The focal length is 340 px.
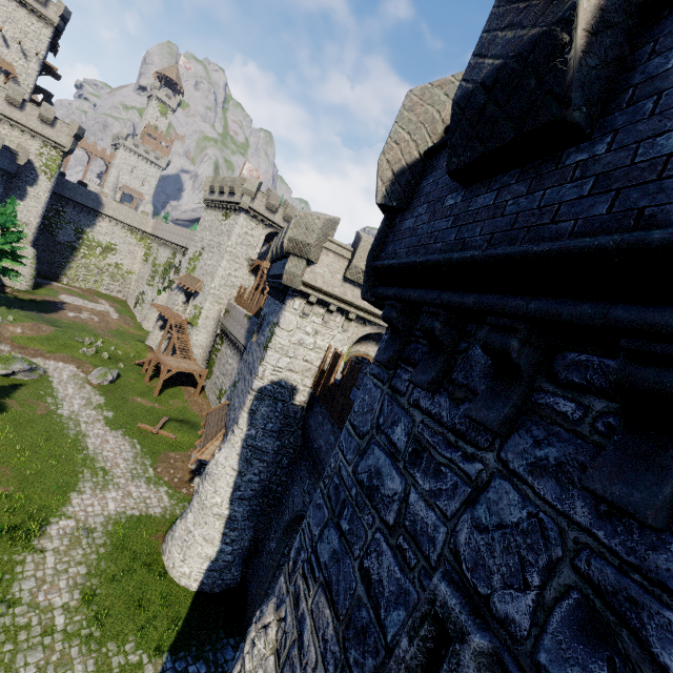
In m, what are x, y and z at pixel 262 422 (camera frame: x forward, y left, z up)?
(15.30, 3.37, -3.90)

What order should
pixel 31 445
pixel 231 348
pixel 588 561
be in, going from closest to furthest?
1. pixel 588 561
2. pixel 31 445
3. pixel 231 348

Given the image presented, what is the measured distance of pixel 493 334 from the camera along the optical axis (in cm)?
262

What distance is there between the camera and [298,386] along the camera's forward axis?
15672mm

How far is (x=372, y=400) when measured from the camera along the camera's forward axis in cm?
472

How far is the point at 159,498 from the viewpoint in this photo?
1923 cm

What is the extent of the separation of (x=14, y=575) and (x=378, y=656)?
16720mm

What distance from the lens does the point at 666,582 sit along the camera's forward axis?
157 cm

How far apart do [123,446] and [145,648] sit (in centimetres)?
1347

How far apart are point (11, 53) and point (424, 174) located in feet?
234

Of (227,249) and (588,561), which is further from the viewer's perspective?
(227,249)

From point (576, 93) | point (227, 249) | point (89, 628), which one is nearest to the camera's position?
point (576, 93)

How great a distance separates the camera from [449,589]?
2480mm

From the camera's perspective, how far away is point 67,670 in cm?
1056

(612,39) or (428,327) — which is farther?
(428,327)

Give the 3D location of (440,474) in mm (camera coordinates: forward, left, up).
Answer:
(3082, -949, -1267)

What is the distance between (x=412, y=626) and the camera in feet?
8.57

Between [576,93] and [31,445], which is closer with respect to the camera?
[576,93]

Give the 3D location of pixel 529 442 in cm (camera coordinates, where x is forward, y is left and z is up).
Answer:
(242, -139, -76)

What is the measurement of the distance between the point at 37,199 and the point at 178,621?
54278 millimetres

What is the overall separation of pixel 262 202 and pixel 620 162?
128ft

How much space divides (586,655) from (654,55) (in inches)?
136

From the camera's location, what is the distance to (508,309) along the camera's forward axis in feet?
8.20
